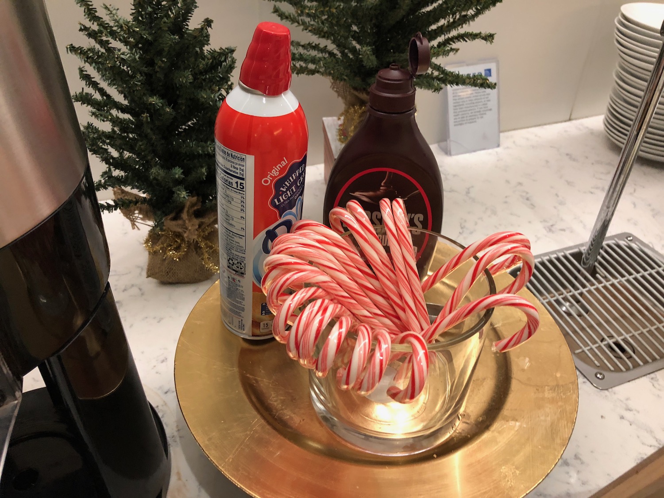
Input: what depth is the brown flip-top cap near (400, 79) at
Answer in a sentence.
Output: The brown flip-top cap near (400, 79) is at a depth of 52.5 centimeters.
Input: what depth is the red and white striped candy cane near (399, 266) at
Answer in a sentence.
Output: The red and white striped candy cane near (399, 266) is at a depth of 49.6 centimeters.
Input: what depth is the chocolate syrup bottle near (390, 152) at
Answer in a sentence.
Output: The chocolate syrup bottle near (390, 152) is at a depth of 55.6 centimeters.
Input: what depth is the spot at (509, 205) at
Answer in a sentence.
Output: The spot at (509, 205) is at a depth of 82.0 centimeters.
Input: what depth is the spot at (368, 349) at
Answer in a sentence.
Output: The spot at (368, 349) is at a depth of 43.7 centimeters.
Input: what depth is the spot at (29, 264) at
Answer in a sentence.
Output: The spot at (29, 264) is at a depth of 35.4 centimeters.
